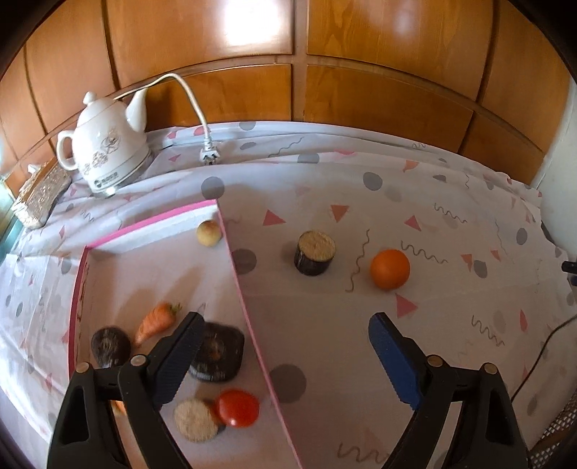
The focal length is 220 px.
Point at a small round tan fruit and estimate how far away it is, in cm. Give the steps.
Location: (209, 233)
Edges: (204, 221), (213, 246)
Apparent size = sqrt((213 - 204)^2 + (246 - 221)^2) = 27 px
Physical size ≈ 2.7 cm
Distance from the camera = focal length * physical size / apparent size = 220 * 2.7 / 27 = 22.0 cm
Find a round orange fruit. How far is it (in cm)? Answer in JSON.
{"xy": [389, 266], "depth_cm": 18.5}
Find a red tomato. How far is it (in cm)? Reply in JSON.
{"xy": [235, 406], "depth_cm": 11.7}
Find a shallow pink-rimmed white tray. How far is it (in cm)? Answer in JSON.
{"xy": [153, 261], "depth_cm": 21.0}
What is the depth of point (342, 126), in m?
0.360
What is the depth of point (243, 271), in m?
0.209
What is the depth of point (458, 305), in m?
0.189
